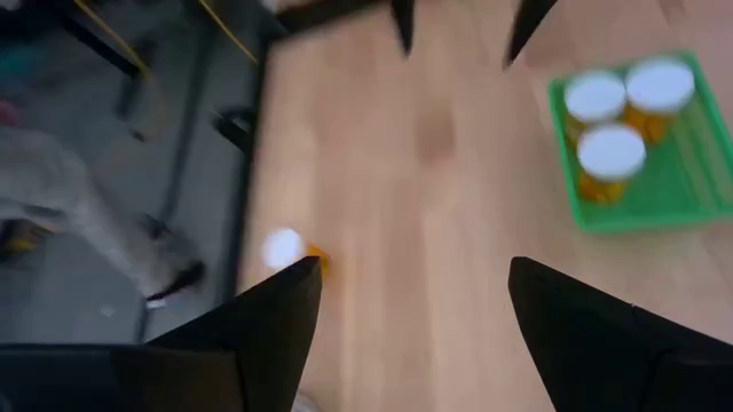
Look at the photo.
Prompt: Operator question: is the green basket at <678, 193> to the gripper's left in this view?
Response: no

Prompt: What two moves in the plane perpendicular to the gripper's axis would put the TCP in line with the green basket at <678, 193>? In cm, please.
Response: It's 26.2 centimetres right and 4.2 centimetres down.

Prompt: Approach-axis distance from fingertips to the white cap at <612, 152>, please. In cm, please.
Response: 19.9 centimetres in the pointing direction.

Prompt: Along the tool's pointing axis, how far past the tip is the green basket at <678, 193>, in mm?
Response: The green basket at <678, 193>: 214 millimetres.

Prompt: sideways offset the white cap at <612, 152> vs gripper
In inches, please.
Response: About 7.3 inches right, I think.

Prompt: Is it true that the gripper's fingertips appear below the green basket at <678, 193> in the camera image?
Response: Yes.

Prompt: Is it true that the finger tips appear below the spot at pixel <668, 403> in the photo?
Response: No.

